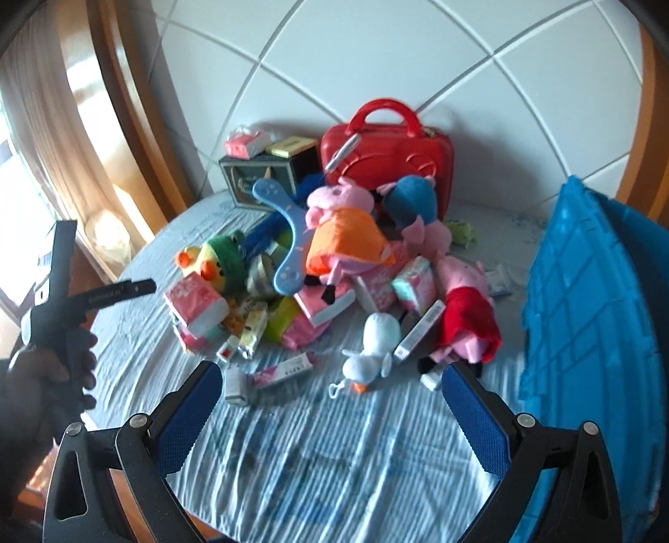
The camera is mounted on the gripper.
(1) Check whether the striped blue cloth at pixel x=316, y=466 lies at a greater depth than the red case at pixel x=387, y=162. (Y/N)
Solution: N
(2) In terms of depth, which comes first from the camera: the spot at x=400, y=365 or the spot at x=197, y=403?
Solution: The spot at x=197, y=403 sits closer.
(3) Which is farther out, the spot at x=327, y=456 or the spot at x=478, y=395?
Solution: Farther: the spot at x=327, y=456
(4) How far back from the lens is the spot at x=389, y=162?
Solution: 42.1cm, roughly.
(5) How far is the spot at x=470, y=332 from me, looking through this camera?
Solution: Roughly 30.7cm.
